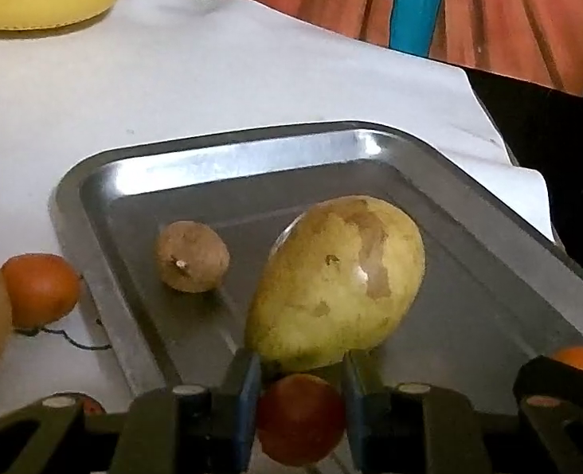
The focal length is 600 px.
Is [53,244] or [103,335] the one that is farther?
[53,244]

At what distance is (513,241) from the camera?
27.4cm

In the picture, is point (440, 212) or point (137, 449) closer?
point (137, 449)

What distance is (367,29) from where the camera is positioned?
31.49 inches

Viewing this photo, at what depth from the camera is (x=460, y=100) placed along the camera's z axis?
0.465m

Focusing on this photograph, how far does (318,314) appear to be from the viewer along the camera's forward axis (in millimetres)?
180

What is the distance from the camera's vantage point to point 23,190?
0.256 meters

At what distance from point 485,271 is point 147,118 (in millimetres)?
205

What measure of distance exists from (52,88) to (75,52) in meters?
0.061

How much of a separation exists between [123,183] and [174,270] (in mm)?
75

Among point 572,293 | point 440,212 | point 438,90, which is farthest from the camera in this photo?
point 438,90

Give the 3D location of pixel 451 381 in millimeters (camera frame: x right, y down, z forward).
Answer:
(59, 54, 209)

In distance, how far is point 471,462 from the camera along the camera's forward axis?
77 mm

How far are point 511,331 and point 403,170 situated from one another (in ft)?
0.402

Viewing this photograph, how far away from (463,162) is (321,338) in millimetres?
214

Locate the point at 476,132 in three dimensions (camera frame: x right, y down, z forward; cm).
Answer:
(13.8, -7.7, 42.1)

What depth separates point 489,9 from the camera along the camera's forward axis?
0.781 meters

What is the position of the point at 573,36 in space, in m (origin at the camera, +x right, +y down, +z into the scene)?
(0.438, -0.311, 0.807)

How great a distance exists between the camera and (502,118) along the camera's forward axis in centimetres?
89.4

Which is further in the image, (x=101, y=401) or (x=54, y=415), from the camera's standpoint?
(x=101, y=401)

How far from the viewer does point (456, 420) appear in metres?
0.091

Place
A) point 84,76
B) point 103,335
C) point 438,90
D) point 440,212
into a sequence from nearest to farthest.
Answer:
point 103,335, point 440,212, point 84,76, point 438,90

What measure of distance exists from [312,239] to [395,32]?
2.280 feet
